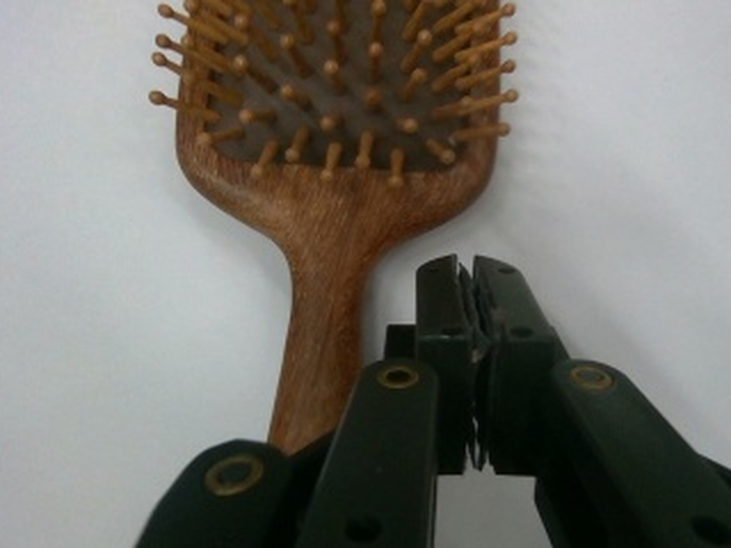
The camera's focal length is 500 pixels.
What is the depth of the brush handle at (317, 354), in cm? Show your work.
True span: about 1.7 cm
Edges: (286, 351), (359, 360)
Apparent span = sqrt((359 - 286)^2 + (360 - 351)^2) = 74 px
Distance = focal length * true span / apparent span = 500 * 1.7 / 74 = 11.5 cm
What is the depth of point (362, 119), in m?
0.119
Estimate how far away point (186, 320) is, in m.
0.127
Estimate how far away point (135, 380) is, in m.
0.123
